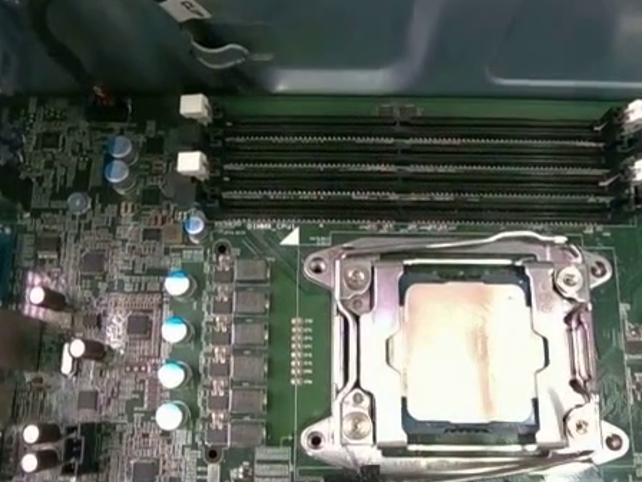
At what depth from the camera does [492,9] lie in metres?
0.166

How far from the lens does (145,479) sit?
17.0 cm

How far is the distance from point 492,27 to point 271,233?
9.3cm

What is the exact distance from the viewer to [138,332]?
0.182 metres

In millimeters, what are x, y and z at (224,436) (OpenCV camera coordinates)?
(-30, 61, 173)

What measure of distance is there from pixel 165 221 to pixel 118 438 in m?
0.072

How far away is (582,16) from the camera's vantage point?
0.551 ft

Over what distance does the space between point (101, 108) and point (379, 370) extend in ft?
0.436

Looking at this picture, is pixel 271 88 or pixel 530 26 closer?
pixel 530 26

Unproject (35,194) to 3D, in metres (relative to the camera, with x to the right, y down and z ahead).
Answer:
(-0.098, -0.016, 0.195)

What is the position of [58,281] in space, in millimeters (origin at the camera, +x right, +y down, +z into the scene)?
(-87, 14, 187)

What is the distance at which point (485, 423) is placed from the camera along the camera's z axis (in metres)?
0.172

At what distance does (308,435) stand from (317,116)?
10.6 centimetres

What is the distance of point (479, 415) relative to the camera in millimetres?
170

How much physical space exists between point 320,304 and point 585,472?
9.8cm

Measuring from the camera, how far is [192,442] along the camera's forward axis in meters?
0.174

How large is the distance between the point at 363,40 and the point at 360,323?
89 mm

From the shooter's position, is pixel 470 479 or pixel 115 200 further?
pixel 115 200

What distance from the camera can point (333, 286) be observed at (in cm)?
18.5

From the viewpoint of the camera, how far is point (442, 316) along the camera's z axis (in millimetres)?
178
